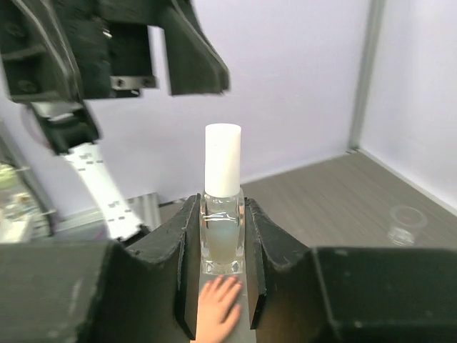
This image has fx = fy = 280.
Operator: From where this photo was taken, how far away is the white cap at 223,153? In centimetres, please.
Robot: I'd estimate 11.8 centimetres.
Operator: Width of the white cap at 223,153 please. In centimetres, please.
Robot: Somewhere near 1.5 centimetres.
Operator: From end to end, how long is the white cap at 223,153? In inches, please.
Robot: 1.3 inches end to end.
